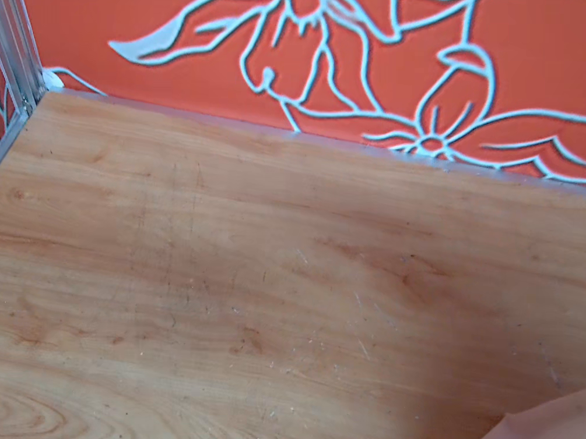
Operator: Which is nearest the camera out of the point at (214, 351) and the point at (410, 99)?
Robot: point at (214, 351)
Operator: Give me the depth of the point at (125, 207). In centimeters, please.
Robot: 37.0
Operator: Please report the distance between the lens and the point at (366, 9). In centimeters, please.
Robot: 41.7
Operator: How far is the point at (206, 196) from where the picture was taken in centimeters?
Robot: 40.3
Operator: Measure the point at (366, 9) to the point at (410, 99), straight line. In centimeters, please.
Robot: 11.3
Operator: Give me the depth of the point at (277, 286). In centimeters, please.
Robot: 36.2
